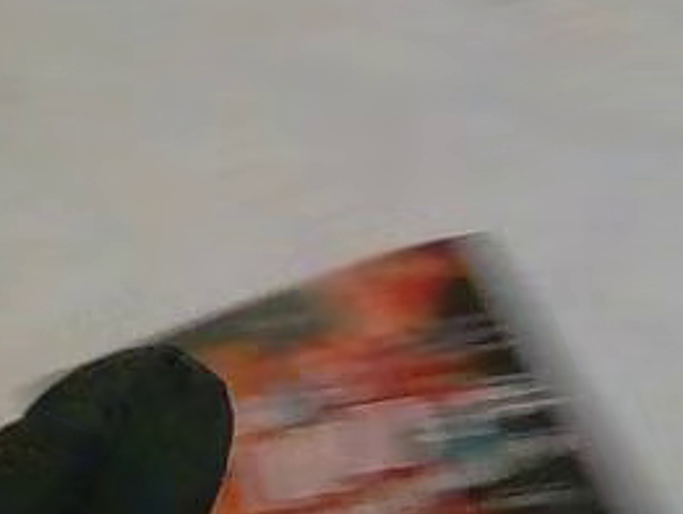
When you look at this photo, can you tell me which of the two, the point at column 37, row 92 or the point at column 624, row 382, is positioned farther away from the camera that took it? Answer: the point at column 37, row 92
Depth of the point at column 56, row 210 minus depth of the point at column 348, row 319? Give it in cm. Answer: 12.1 cm
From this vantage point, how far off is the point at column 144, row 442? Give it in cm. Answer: 8.5 cm
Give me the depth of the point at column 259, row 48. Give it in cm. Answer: 54.0 cm
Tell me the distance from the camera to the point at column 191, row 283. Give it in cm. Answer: 40.7 cm
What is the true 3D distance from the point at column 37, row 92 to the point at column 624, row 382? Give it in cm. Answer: 33.1 cm
